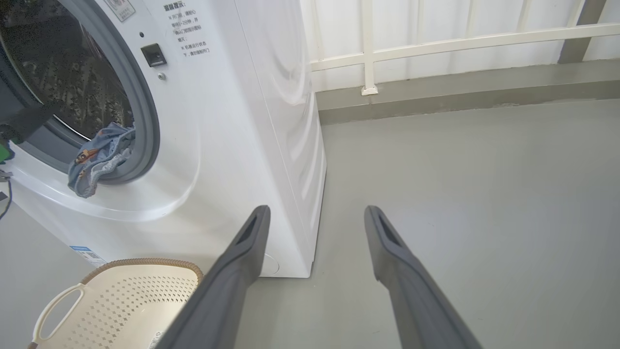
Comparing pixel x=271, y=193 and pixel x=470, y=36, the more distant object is pixel x=470, y=36.
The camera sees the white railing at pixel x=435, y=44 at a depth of 863 millimeters.
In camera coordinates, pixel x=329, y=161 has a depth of 781 millimeters.
